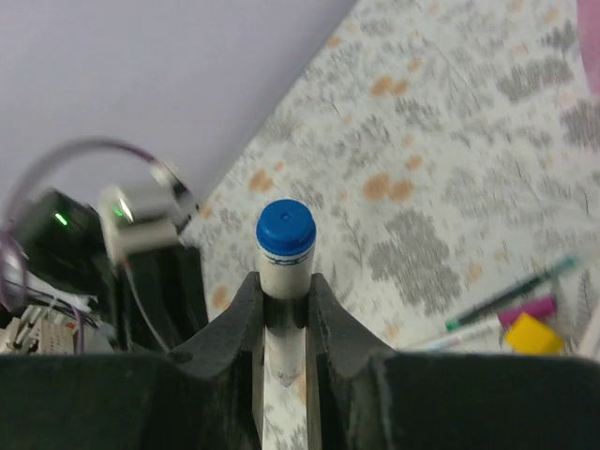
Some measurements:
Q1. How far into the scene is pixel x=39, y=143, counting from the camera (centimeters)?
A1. 75.8

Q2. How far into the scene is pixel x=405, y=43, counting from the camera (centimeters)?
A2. 61.1

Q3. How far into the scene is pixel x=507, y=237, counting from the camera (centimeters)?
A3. 36.6

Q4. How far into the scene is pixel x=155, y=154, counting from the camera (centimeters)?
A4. 85.6

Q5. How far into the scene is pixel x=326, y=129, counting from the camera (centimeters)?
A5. 64.8

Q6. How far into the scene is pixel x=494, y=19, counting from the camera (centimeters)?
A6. 50.6

